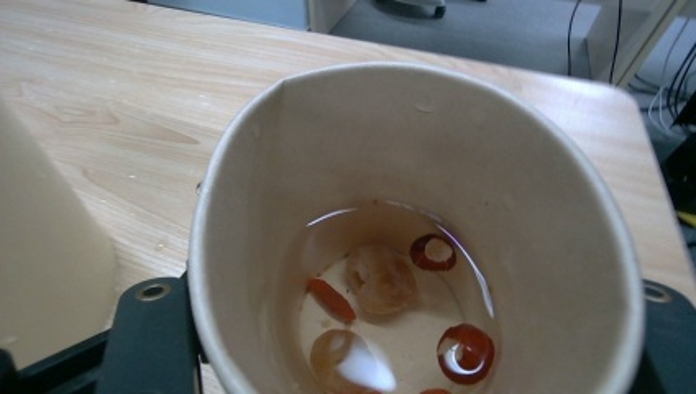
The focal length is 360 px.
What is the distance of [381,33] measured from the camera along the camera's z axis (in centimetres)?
162.5

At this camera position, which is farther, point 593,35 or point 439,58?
point 593,35

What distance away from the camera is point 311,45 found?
0.352 meters

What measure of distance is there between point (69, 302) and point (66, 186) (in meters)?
0.051

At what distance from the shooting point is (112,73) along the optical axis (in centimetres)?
31.5

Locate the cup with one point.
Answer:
(394, 148)

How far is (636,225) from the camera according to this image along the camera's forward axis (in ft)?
0.701

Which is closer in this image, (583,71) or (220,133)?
(220,133)

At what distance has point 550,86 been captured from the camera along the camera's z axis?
309 millimetres

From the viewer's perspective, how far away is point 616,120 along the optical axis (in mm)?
279

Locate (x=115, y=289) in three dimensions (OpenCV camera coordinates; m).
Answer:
(-0.119, 0.048, 0.182)

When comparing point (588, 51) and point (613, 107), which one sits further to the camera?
point (588, 51)

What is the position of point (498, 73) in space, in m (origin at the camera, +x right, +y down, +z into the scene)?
(0.137, -0.112, 0.321)

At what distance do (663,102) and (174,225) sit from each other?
5.491 ft

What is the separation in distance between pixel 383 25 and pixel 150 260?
5.679ft

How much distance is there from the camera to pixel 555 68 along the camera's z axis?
4.744 feet

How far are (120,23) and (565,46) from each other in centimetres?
176.0

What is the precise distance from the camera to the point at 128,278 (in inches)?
7.37
